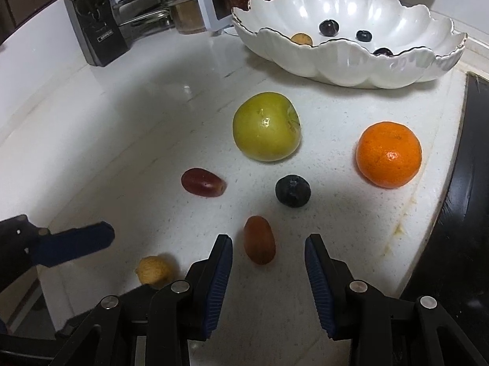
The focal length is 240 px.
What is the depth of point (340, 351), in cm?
9.7
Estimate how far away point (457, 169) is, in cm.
14.6
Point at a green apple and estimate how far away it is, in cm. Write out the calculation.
Position in the image: (266, 126)
Edge pixels: (257, 93), (274, 162)
Apparent span = sqrt((274 - 257)^2 + (162 - 93)^2) = 71 px
Actual span ≈ 4.8 cm
Distance = focal length * actual span / apparent span = 240 * 4.8 / 71 = 16.2 cm
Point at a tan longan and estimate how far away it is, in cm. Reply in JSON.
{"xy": [154, 270], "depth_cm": 11.9}
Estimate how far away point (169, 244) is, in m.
0.149
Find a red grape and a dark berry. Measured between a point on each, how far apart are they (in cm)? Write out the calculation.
Red grape: pixel (203, 182), depth ≈ 16.1 cm
Dark berry: pixel (292, 190), depth ≈ 14.8 cm
Offset in the image plane ≈ 5.8 cm
Depth offset = 16.1 - 14.8 = 1.3 cm
Distance = sqrt(offset in the image plane^2 + depth offset^2) = sqrt(5.8^2 + 1.3^2) = 5.9 cm
